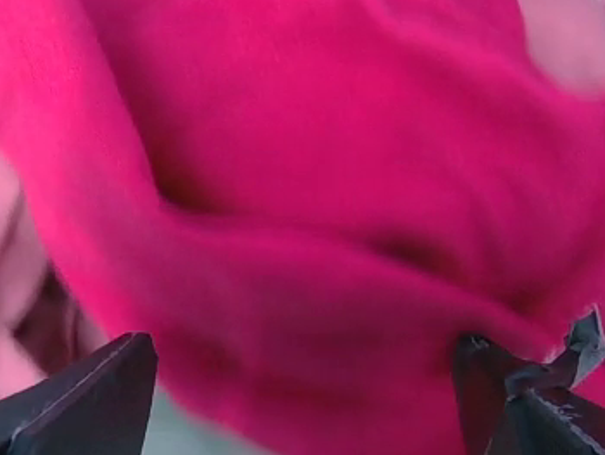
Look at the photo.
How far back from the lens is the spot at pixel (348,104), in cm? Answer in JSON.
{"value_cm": 13.9}
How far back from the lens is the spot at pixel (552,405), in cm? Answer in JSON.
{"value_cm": 10.1}
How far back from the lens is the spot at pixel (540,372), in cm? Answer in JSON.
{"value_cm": 12.1}
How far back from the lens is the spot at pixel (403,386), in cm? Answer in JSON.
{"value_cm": 14.6}
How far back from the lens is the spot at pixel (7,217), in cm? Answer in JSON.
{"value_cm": 16.2}
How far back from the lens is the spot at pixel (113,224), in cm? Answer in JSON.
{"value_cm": 12.9}
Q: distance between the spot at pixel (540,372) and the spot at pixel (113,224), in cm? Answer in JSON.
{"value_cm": 8.4}
